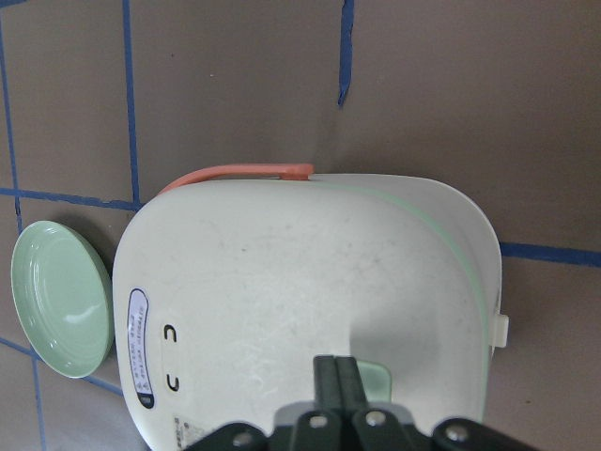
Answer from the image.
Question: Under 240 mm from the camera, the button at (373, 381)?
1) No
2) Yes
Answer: 2)

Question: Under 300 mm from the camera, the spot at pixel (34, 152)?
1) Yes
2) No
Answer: 2)

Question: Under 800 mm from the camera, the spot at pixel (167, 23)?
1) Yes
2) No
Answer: 1)

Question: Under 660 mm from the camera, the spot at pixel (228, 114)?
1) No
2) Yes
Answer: 2)

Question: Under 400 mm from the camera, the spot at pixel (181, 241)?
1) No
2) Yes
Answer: 2)

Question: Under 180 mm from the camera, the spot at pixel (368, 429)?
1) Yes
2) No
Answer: 1)

